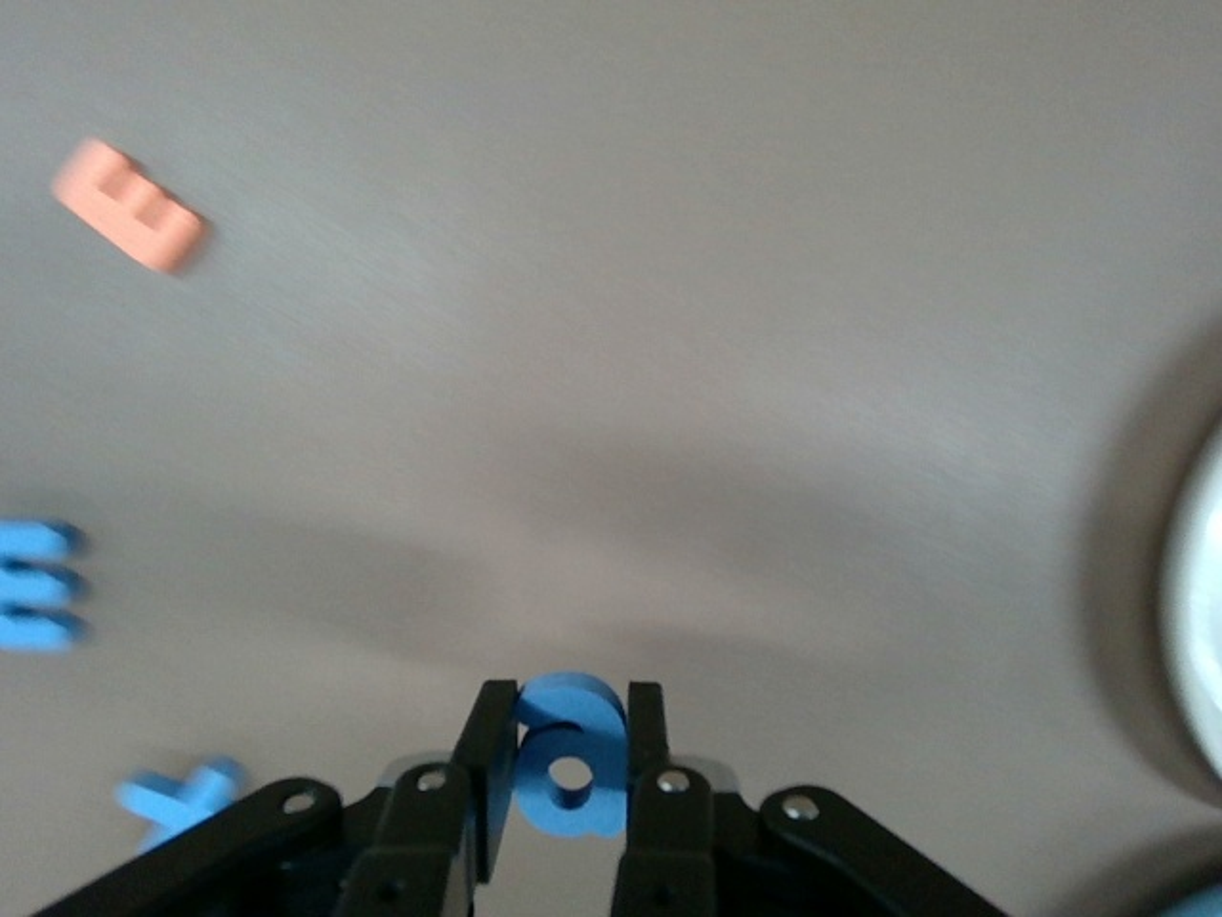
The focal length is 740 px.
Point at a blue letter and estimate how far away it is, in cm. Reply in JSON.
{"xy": [569, 755], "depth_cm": 14.9}
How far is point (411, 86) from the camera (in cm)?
21.0
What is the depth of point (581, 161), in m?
0.22
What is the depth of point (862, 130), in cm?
22.4
